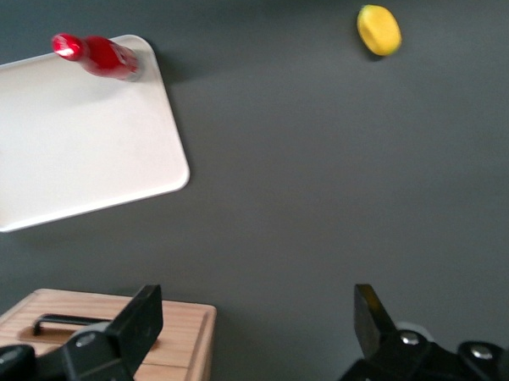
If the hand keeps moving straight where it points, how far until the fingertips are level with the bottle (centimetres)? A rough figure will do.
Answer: About 25 centimeters.
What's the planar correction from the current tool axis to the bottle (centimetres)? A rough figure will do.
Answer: 19 centimeters left, 16 centimeters up.
